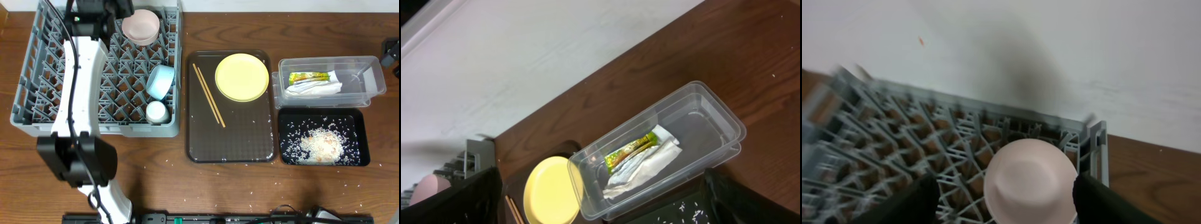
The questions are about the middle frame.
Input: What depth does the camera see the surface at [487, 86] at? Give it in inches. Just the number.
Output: 21.7
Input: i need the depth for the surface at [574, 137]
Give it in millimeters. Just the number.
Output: 576
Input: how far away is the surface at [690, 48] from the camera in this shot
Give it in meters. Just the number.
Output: 0.523
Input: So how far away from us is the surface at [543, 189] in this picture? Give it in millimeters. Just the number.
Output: 550
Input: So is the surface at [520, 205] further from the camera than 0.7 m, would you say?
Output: no
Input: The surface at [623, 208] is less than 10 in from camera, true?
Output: no
